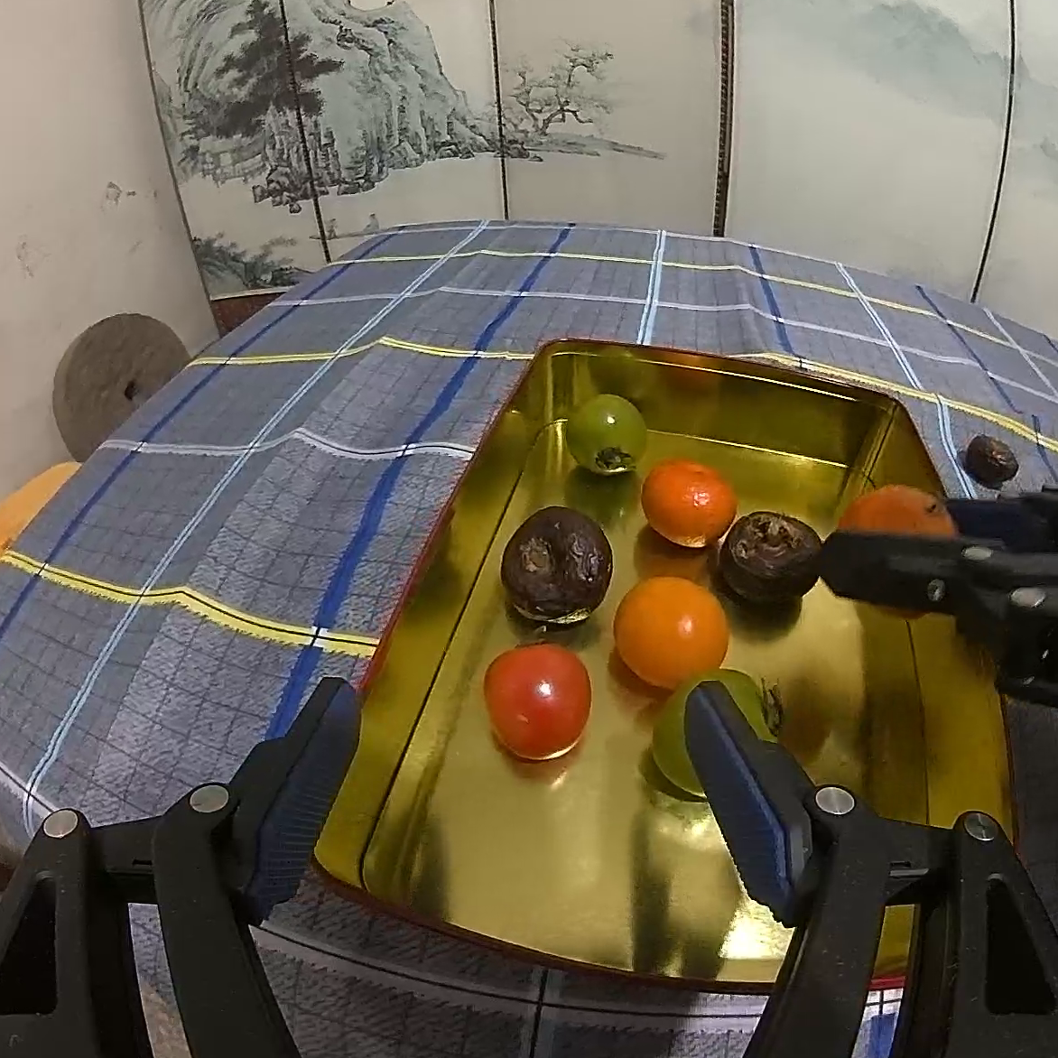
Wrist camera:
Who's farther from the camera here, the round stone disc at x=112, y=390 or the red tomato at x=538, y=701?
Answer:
The round stone disc
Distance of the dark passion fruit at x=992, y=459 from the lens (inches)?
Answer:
About 9.0 inches
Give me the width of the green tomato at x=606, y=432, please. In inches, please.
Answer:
About 1.4 inches
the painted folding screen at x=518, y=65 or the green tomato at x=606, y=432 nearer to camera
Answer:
The green tomato
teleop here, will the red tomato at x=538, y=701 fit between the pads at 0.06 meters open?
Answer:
Yes
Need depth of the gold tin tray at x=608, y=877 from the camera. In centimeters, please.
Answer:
About 13.7 centimeters
